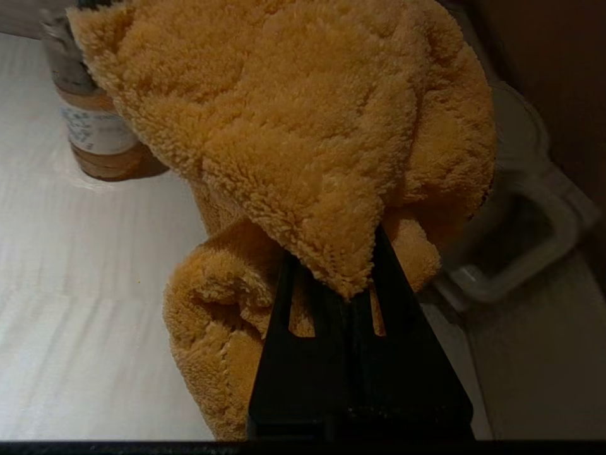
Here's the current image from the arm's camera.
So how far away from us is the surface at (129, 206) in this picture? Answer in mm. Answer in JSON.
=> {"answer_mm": 396}
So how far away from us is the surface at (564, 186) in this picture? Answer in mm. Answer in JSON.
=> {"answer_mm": 275}
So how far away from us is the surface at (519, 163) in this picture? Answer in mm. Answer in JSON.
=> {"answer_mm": 274}
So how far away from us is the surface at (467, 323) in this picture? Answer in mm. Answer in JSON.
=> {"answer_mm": 400}
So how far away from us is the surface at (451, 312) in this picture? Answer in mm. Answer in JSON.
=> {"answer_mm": 414}
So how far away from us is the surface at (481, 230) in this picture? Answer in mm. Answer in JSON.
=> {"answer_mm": 335}
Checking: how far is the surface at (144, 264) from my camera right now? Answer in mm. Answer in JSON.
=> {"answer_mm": 368}
